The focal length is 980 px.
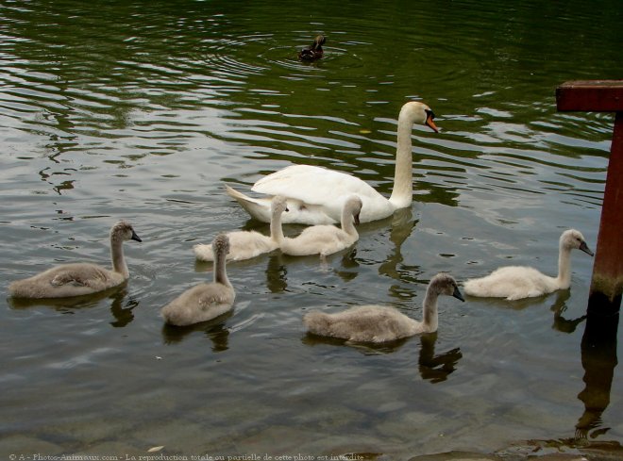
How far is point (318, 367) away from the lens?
7.16 meters

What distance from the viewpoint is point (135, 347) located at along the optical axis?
24.2 feet

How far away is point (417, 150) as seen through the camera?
1353 centimetres

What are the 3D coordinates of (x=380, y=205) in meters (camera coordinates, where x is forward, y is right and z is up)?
(10.73, 0.76, 0.28)

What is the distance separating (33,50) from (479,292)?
524 inches

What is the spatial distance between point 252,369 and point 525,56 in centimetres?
1486

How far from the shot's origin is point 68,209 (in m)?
10.4

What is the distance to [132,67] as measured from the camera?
18.0 meters

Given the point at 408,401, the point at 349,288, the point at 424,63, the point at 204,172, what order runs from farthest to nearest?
the point at 424,63
the point at 204,172
the point at 349,288
the point at 408,401

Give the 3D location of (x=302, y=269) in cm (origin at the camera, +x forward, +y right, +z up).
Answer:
(924, -8, -36)

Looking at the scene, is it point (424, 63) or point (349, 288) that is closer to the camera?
point (349, 288)

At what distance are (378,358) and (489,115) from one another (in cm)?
875

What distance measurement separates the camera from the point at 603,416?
6.70 meters

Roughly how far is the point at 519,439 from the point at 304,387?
4.93 feet

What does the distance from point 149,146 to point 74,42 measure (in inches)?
304

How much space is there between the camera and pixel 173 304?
25.2 feet

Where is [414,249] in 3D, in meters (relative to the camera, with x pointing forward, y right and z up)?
(9.92, 1.04, -0.19)

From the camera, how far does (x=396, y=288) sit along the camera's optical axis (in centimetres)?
880

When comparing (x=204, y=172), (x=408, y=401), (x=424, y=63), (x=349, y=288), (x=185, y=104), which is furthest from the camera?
(x=424, y=63)

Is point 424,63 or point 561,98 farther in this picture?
point 424,63

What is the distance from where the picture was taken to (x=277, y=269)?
921cm

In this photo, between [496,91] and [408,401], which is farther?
[496,91]

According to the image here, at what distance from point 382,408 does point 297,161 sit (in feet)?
21.2
